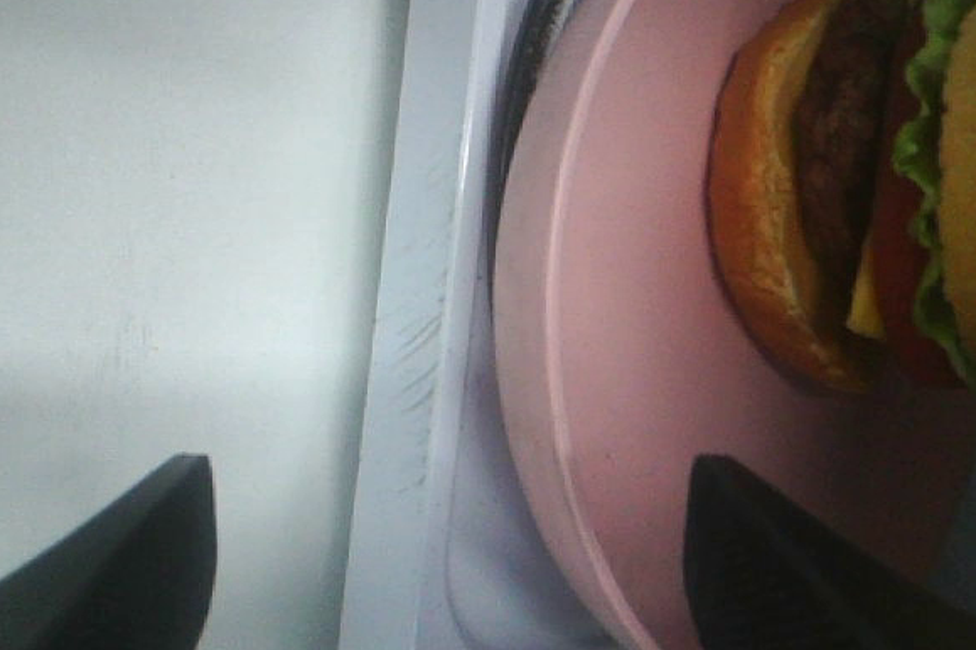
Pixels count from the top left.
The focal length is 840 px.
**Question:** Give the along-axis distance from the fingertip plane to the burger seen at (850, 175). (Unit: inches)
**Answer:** 3.3

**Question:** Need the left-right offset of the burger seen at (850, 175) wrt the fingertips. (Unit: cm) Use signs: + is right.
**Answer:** 9.1

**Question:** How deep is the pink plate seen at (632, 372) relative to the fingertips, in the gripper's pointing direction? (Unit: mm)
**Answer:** 90

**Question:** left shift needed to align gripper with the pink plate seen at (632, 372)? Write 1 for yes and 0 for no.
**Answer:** 0

